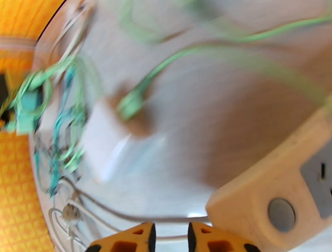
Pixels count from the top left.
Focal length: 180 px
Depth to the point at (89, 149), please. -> That's 14.1 cm.
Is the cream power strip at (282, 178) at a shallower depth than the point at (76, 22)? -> Yes.
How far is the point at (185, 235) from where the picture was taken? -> Depth: 12.4 cm.
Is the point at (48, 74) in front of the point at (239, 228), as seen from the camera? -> No.
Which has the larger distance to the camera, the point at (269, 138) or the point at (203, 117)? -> the point at (203, 117)
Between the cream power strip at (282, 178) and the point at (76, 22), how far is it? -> Around 32.3 cm.
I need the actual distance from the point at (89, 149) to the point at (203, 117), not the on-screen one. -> ~10.0 cm
